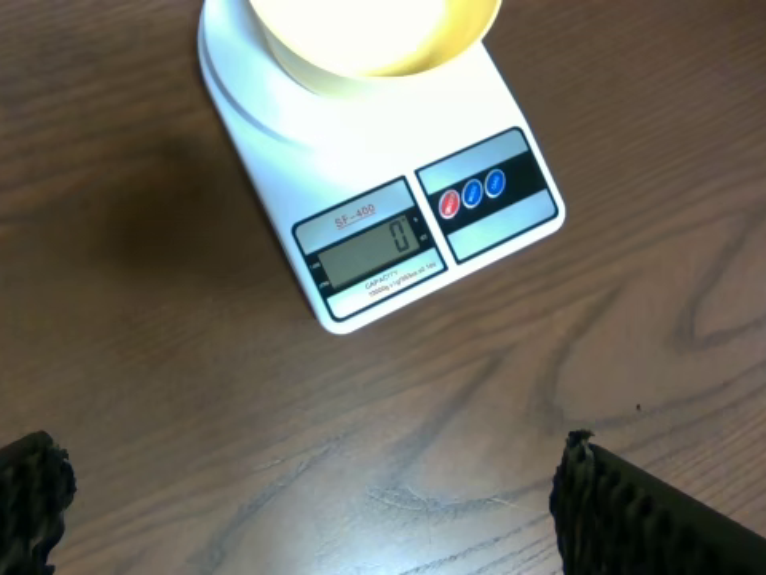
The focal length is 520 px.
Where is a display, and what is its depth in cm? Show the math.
Position in the image: (380, 246)
Opposite edges: (326, 271), (411, 231)
Size in pixels = sqrt((411 - 326)^2 + (271 - 231)^2) = 94 px
True size ≈ 5.0 cm
Depth = focal length * true size / size in pixels = 520 * 5.0 / 94 = 27.7 cm
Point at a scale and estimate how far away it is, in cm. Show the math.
Position in the image: (401, 176)
Opposite edges: (253, 178), (492, 64)
Size in pixels = sqrt((492 - 253)^2 + (178 - 64)^2) = 265 px
True size ≈ 15.0 cm
Depth = focal length * true size / size in pixels = 520 * 15.0 / 265 = 29.4 cm
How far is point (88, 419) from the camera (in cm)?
26.3
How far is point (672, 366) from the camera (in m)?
0.294
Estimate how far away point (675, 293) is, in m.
0.301
